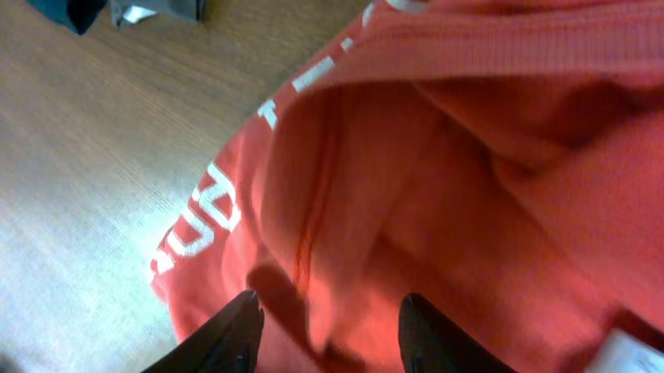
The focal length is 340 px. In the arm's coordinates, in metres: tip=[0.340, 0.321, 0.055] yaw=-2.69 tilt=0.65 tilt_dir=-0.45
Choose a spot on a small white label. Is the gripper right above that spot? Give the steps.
Small white label: pixel (626, 356)
Going straight down, the gripper lands at: (346, 298)
Gap right in the image ≈ 0.072 m
Gap up in the image ≈ -0.009 m
Image right, in the arm's axes = (cos(yaw), sin(yaw)) = (cos(-2.69), sin(-2.69)) = (-0.900, -0.436)
Image up, in the arm's axes = (-sin(yaw), cos(yaw)) = (0.436, -0.900)
Move = gap right × image right + gap up × image up = 0.072 × (-0.900, -0.436) + (-0.009) × (0.436, -0.900) = (-0.069, -0.023) m
New position = tip + move = (0.340, 0.321) + (-0.069, -0.023) = (0.271, 0.298) m
Distance to move = √((-0.069)² + (-0.023)²) = 0.073 m
Lined up (within 0.02 m)? 0.073 ≥ 0.02, so no
